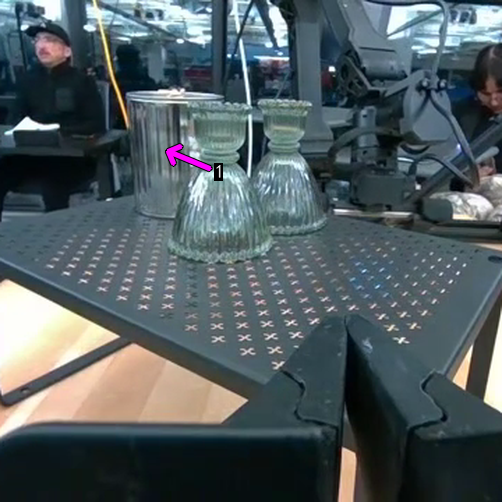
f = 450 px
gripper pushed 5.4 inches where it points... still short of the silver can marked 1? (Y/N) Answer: Y
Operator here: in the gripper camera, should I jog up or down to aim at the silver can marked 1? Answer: up
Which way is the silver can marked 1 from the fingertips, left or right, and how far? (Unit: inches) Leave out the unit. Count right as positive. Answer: -4
